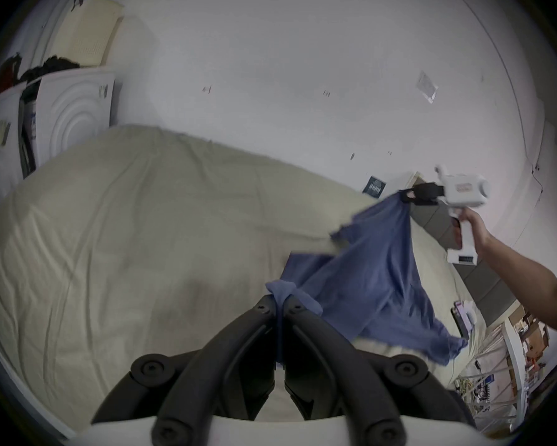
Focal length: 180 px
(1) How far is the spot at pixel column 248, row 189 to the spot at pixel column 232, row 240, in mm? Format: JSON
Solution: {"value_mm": 234}
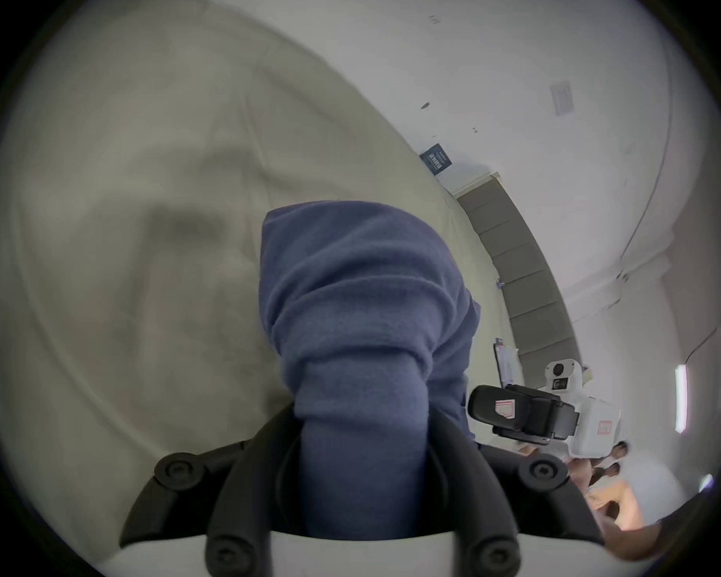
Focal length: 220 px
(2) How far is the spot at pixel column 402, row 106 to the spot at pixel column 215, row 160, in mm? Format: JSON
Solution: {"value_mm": 1033}
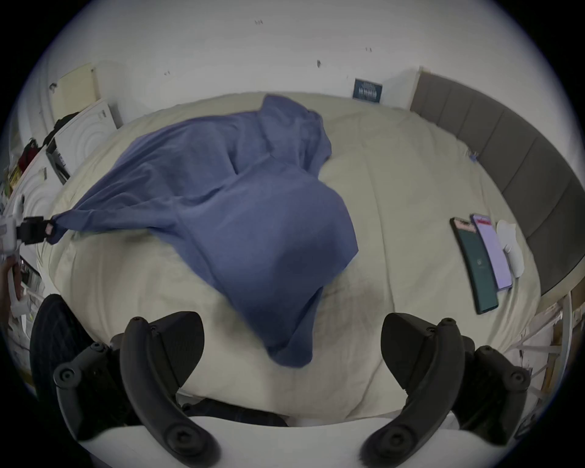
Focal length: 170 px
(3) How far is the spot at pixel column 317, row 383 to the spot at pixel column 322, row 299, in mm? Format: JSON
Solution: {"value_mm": 75}
